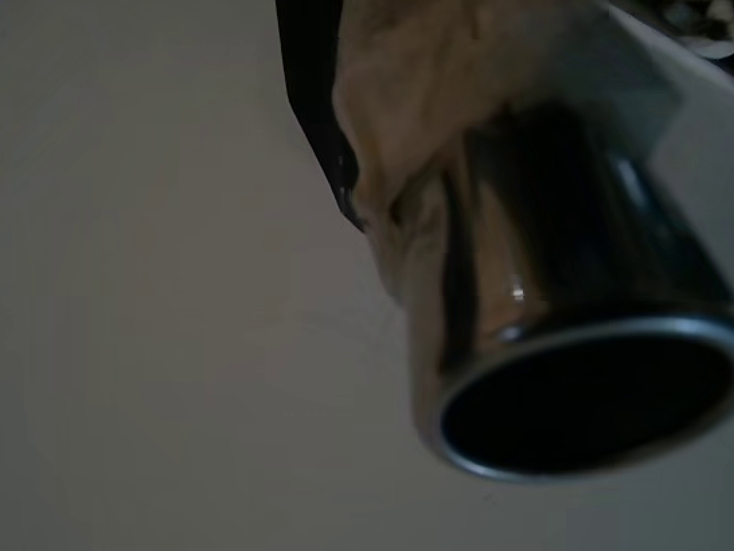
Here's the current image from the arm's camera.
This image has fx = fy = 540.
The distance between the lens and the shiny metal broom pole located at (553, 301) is 51 mm.
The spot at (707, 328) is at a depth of 70 mm.
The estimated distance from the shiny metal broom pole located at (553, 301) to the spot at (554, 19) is 34 mm.
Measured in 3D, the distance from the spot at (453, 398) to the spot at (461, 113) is 34 mm.
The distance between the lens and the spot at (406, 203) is 68 mm.
